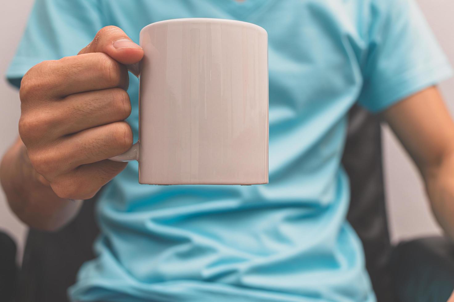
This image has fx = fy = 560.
Question: Depth ordering question: the spot at pixel <179, 158> in front of the spot at pixel <13, 185> relative to the camera? Return a boolean.
Answer: True

Question: How far is the spot at pixel <36, 112> to the white ceramic mug near <203, 104> in m? Digits only.
Answer: 0.104

Question: What's the spatial distance between the spot at pixel <179, 158> and the spot at pixel <13, 185> in m? Digits only.
Answer: 0.209

Question: Compute the depth of the white ceramic mug in camera coordinates. [m] Digits only.
Answer: 0.331

Question: How far does the spot at pixel <247, 74> lie from the point of view of this shot in m? Digits only.
Answer: 0.339

Question: Distance of the spot at pixel <36, 112> from the lens in m? Digits only.
Answer: 0.346

